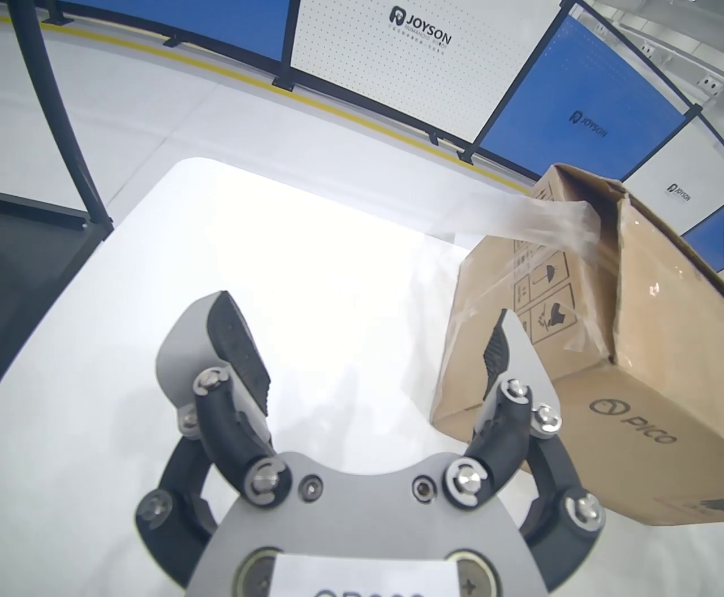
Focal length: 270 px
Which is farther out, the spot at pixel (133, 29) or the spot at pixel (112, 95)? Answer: the spot at pixel (133, 29)
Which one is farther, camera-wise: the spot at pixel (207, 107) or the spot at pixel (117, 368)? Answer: Farther: the spot at pixel (207, 107)
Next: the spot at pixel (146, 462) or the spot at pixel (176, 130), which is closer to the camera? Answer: The nearer one is the spot at pixel (146, 462).
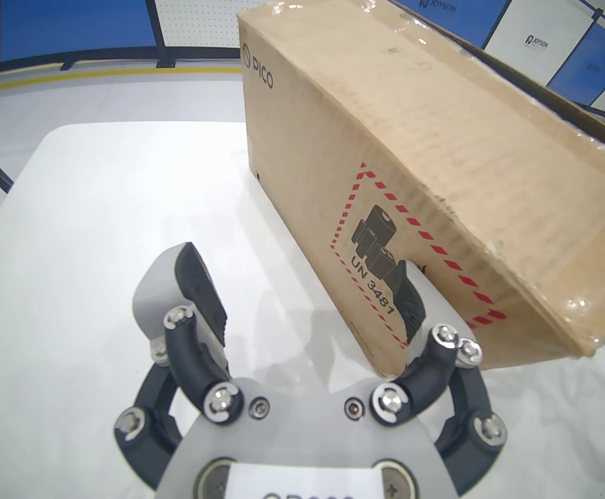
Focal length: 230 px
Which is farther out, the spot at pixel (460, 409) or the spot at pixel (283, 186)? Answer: the spot at pixel (283, 186)
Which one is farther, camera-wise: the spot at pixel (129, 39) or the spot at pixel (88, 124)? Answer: Farther: the spot at pixel (129, 39)
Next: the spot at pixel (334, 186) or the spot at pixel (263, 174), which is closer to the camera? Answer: The nearer one is the spot at pixel (334, 186).
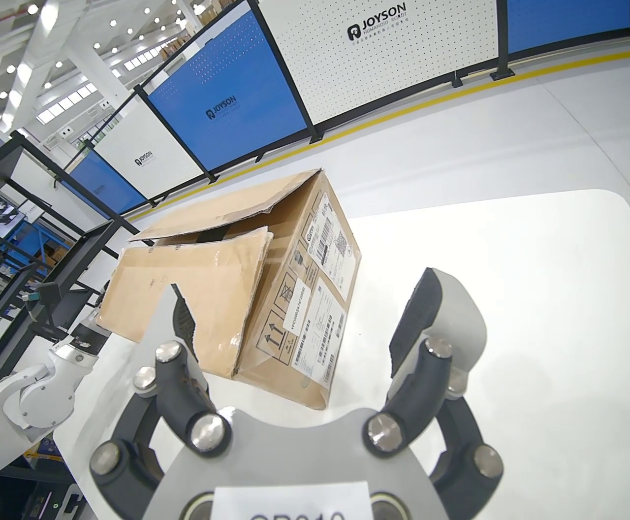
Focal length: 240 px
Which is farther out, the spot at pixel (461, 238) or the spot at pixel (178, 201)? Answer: the spot at pixel (178, 201)
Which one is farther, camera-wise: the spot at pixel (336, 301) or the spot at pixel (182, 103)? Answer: Farther: the spot at pixel (182, 103)
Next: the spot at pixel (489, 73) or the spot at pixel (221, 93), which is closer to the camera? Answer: The nearer one is the spot at pixel (489, 73).
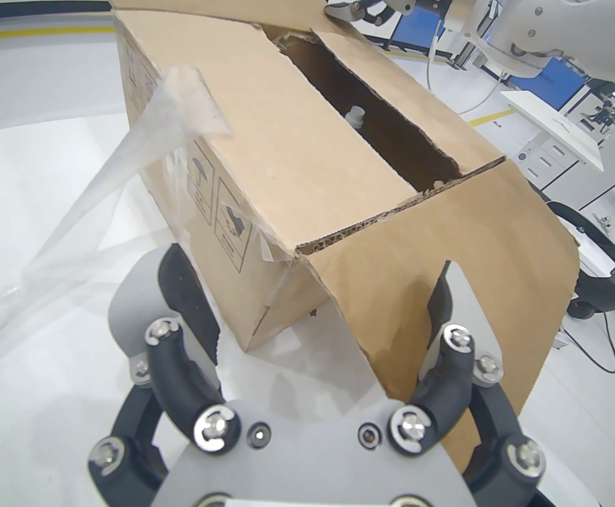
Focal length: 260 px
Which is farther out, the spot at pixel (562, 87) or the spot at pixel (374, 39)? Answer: the spot at pixel (562, 87)
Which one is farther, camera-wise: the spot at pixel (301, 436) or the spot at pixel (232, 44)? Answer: Farther: the spot at pixel (232, 44)
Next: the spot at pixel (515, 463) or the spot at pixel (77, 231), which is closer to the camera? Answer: The nearer one is the spot at pixel (515, 463).
